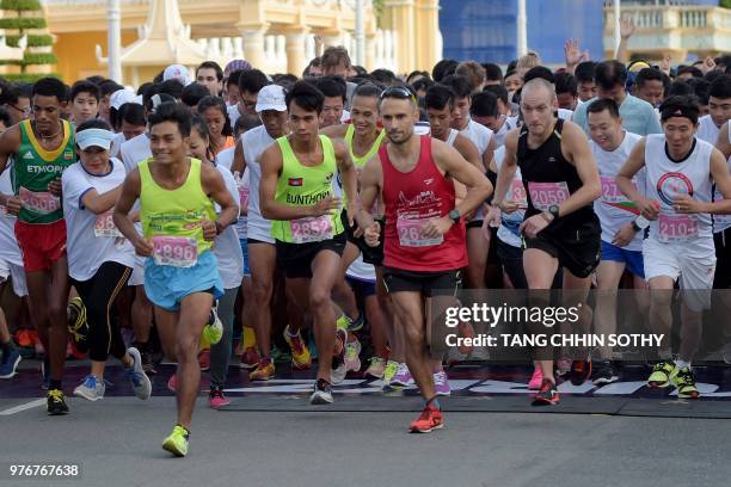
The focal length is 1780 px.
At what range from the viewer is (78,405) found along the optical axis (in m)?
11.4

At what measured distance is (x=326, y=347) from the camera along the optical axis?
37.4 ft

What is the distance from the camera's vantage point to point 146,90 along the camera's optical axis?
1541 centimetres

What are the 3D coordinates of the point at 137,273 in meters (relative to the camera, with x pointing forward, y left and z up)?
(13.21, 1.69, -0.23)

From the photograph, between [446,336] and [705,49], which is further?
[705,49]

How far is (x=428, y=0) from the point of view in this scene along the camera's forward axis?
6512 cm

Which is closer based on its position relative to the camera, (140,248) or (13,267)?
(140,248)

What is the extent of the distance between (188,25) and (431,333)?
38.7m

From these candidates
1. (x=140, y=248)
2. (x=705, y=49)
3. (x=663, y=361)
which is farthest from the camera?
(x=705, y=49)

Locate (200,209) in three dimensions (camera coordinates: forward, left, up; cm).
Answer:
(1011, 94, 19)

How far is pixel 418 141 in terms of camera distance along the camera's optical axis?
10453 mm

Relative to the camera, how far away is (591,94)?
50.9 feet

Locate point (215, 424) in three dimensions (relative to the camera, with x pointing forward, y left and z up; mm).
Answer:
(10461, 882, -1065)

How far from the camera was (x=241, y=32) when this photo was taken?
1871 inches

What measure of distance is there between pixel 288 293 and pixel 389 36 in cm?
4949

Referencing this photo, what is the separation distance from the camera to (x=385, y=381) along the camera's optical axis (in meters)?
11.8

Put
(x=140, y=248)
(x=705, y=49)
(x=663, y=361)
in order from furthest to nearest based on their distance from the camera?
(x=705, y=49) > (x=663, y=361) > (x=140, y=248)

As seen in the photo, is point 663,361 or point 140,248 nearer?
point 140,248

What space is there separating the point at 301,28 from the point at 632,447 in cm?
4221

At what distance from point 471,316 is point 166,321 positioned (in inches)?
123

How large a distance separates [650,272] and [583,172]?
91cm

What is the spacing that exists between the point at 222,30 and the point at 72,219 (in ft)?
142

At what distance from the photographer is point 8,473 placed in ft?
29.2
